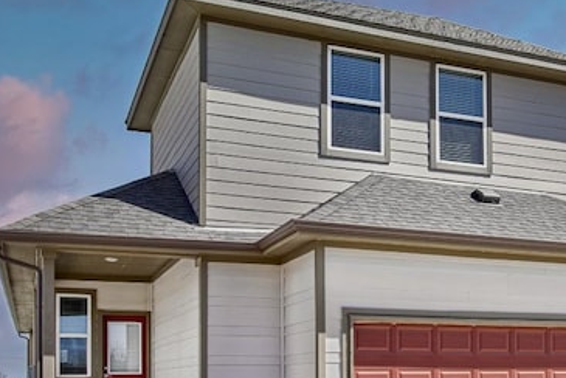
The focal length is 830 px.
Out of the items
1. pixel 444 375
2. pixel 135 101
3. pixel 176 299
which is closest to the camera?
pixel 444 375

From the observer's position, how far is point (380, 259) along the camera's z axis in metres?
9.95

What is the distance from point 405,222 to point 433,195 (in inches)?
60.7

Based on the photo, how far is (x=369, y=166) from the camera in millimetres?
11803

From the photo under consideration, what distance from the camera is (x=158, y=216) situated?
10.9m

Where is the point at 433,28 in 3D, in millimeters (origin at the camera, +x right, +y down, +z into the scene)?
(2374, -2532, 13063)

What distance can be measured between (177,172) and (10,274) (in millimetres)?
3265

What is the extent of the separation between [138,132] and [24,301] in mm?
4260

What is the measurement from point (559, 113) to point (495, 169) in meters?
1.63

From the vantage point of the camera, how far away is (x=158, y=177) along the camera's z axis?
12.6m

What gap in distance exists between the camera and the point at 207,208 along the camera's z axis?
1088 cm

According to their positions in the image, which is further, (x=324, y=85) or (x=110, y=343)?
(x=110, y=343)

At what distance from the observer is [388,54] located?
1210 cm

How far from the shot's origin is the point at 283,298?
1088 centimetres

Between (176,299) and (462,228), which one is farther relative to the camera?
(176,299)

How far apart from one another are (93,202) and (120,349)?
4.51 m

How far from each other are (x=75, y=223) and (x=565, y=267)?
20.7 ft

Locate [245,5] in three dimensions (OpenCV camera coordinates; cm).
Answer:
(-48, -242, 1106)

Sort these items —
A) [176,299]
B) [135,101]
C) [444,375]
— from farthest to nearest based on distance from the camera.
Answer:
[135,101] → [176,299] → [444,375]

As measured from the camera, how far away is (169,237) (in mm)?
10333

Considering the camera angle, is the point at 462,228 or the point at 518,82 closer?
the point at 462,228

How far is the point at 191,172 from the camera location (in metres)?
11.6

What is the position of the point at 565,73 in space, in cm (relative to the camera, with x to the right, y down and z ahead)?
(449, -184, 1305)
